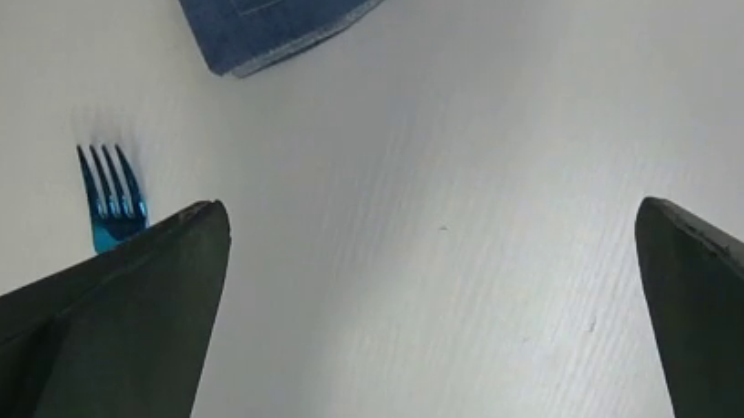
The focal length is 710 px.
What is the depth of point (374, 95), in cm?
31.4
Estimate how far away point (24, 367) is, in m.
0.076
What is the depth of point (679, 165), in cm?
32.9
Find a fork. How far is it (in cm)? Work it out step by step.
Position in the image: (117, 209)
Opposite edges: (87, 200), (141, 190)
Apparent span = √((141 − 87)² + (200 − 190)²) = 55 px
Real span ≈ 2.4 cm
Depth = focal length × real span / apparent span = 710 × 2.4 / 55 = 31.0 cm
